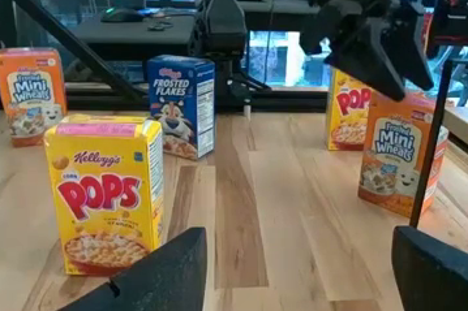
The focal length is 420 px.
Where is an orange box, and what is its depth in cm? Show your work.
Position in the image: (26, 67)
Opposite edges: (25, 48), (39, 142)
Size in the image = √((39 - 25)² + (142 - 48)²) = 95 px
True size ≈ 12.4 cm
Depth = focal length · true size / size in the image = 420 · 12.4 / 95 = 54.8 cm
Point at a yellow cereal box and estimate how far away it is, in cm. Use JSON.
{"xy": [104, 155], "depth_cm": 29.8}
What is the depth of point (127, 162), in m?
0.30
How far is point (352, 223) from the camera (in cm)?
43.3
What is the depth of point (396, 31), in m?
0.45
